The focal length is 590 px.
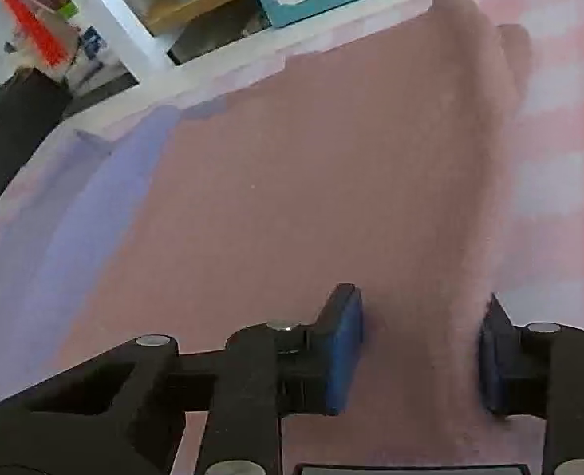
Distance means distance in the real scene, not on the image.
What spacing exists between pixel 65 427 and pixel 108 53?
2.104 ft

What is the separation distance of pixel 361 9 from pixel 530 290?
0.26 meters

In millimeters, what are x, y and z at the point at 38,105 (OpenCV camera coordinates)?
(-321, -151, 683)

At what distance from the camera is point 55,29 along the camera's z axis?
633 mm

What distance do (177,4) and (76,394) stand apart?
1.587 feet

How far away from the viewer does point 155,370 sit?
0.280 feet

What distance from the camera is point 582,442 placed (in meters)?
0.06

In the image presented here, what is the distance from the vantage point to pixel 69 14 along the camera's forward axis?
624 mm

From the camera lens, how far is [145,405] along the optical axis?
0.256ft

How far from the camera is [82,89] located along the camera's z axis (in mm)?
718

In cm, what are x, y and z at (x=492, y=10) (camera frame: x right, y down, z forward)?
(9.9, -11.3, 27.1)

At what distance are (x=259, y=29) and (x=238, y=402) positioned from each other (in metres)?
0.45

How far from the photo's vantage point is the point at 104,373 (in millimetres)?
87

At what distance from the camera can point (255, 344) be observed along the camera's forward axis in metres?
0.09

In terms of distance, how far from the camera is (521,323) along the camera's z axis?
0.16 metres

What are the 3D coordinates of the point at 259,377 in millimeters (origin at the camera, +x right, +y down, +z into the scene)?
(-5, 20, 83)
